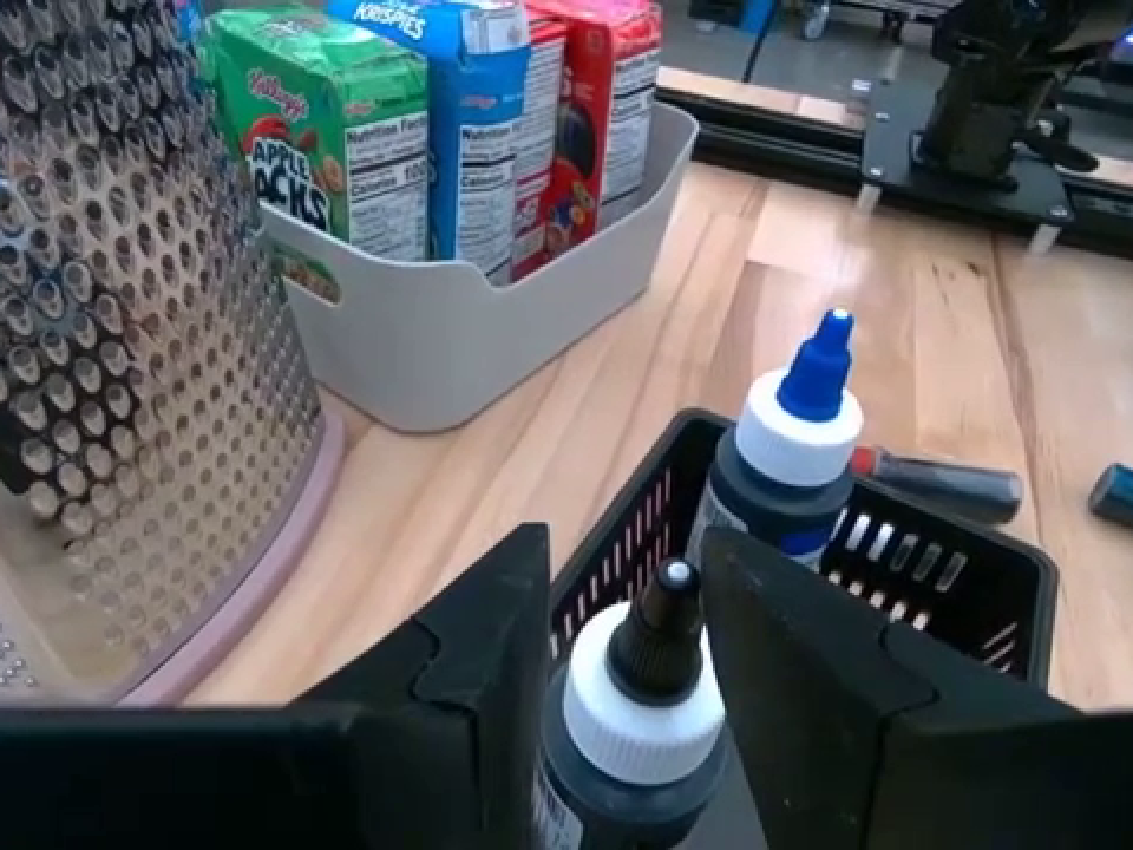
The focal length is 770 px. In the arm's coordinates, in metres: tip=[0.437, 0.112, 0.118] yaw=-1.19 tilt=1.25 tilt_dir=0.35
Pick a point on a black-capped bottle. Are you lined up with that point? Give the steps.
Black-capped bottle: pixel (638, 711)
Spot straight below the gripper: (617, 631)
Offset right in the picture ≈ 0.004 m
Offset up in the picture ≈ -0.007 m
Picture right, in the arm's axes = (cos(yaw), sin(yaw)) = (cos(-1.19), sin(-1.19)) = (0.372, -0.928)
Picture up, in the arm's axes = (-sin(yaw), cos(yaw)) = (0.928, 0.372)
Move = offset right · picture right + offset up · picture up = 0.004 · (0.372, -0.928) + (-0.007) · (0.928, 0.372) = (-0.005, -0.006) m
Goal = tip + move = (0.437, 0.112) + (-0.005, -0.006) = (0.432, 0.106) m
Length of the move = √((-0.005)² + (-0.006)²) = 0.008 m
Lined up (within 0.02 m)? 0.008 < 0.02, so yes
